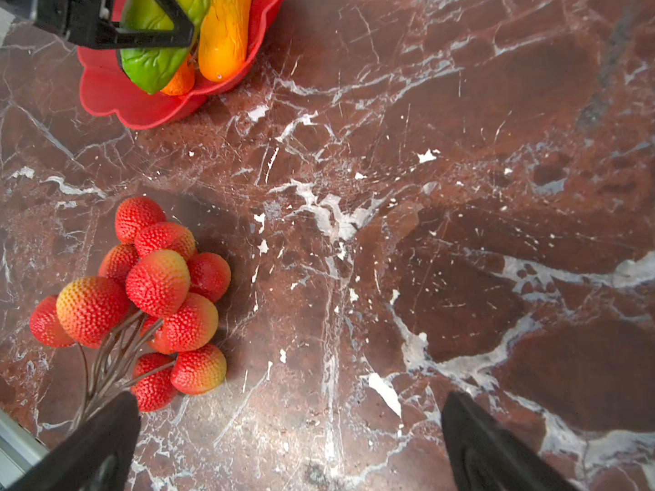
lateral offset of the fruit bowl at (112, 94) from the gripper fingers (inches)? Number only. Count left as positive.
Answer: 7.1
For the tool to point directly at the fruit bowl, does it move up or down in the camera picture?
Answer: up
